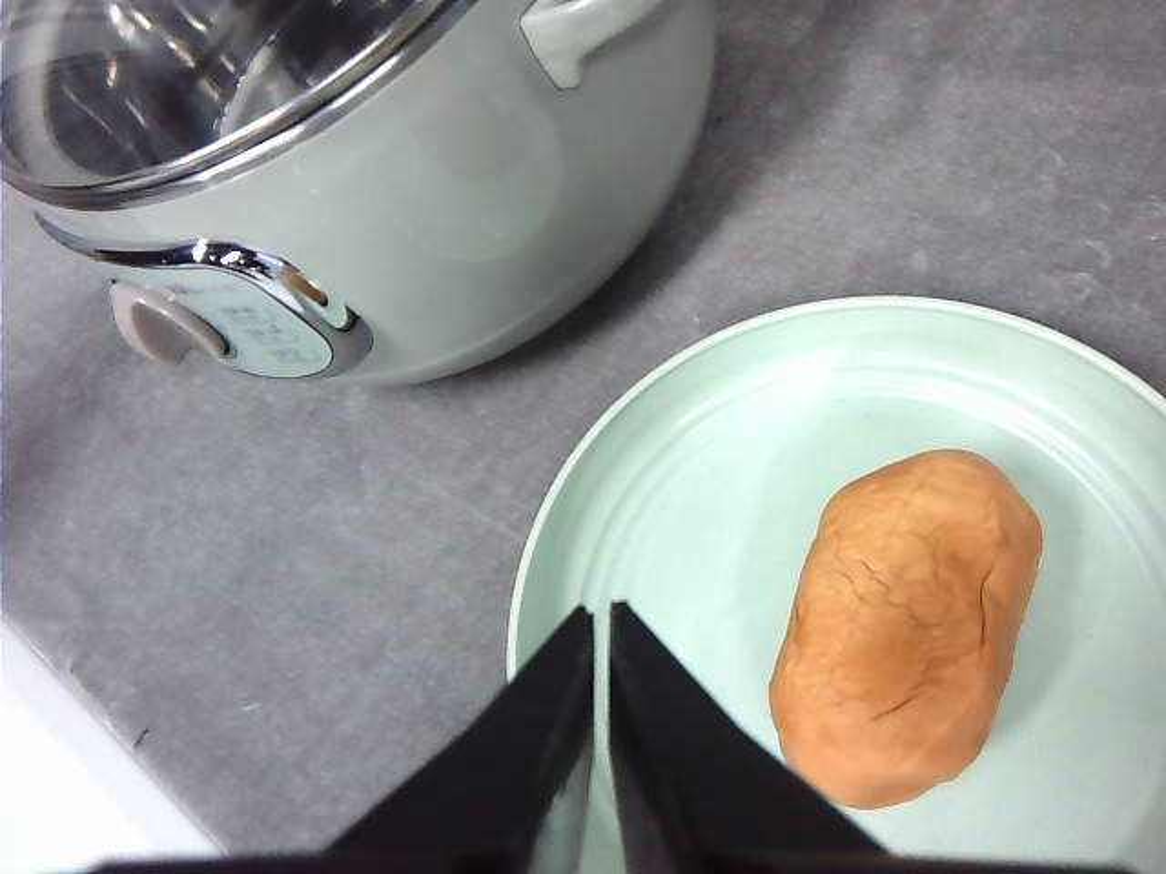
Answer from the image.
Which vertical direction in the frame gets the potato over to the green plate located at x=682, y=510?
a) up
b) down
a
In the picture, would the potato be moved right or left to get to the green plate located at x=682, y=510?
a) right
b) left
b
Depth relative to the camera, the potato vs the green plate located at x=682, y=510: closer or farther?
a) closer
b) farther
a
